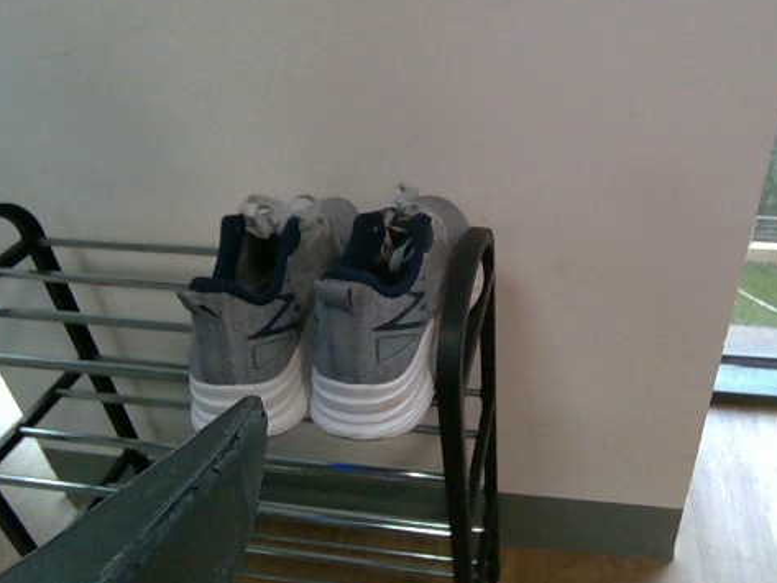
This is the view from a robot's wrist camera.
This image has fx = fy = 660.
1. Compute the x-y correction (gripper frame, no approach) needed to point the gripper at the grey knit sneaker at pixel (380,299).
76 millimeters to the left / 154 millimeters down
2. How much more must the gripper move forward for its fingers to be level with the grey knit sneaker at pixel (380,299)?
278 millimeters
